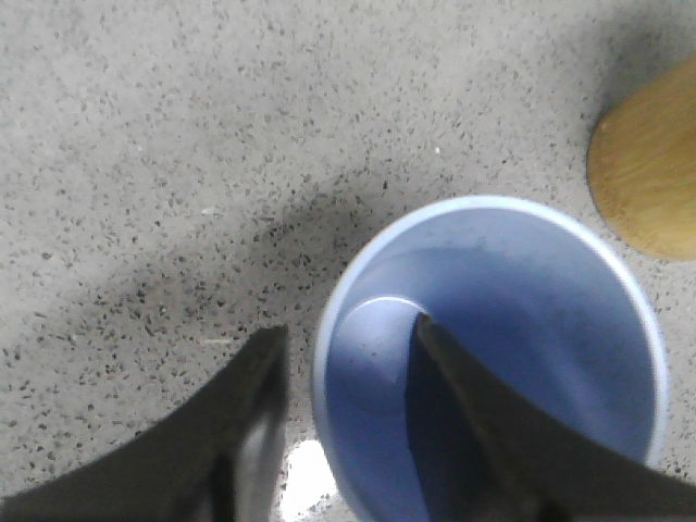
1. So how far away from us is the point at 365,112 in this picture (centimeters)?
23.0
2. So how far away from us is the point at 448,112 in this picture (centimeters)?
23.6
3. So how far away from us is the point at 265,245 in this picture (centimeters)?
21.4
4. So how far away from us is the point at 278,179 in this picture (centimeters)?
22.0
